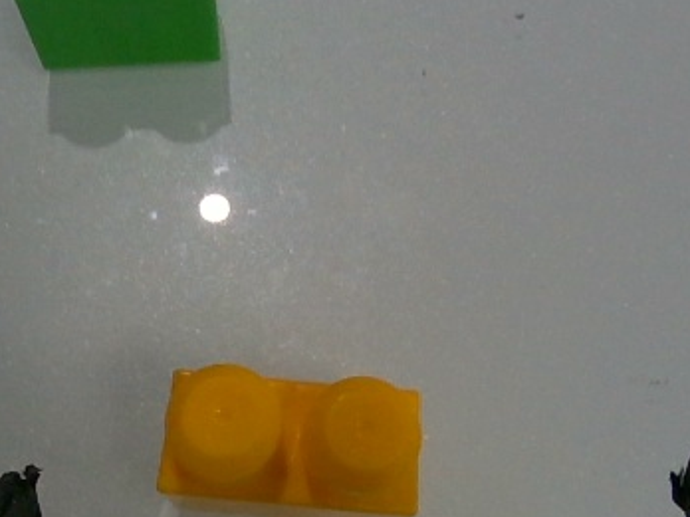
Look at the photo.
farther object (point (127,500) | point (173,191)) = point (173,191)
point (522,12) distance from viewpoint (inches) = 12.3
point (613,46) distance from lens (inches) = 12.2
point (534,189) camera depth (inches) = 11.0
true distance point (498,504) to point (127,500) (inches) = 4.3
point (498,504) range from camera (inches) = 9.2
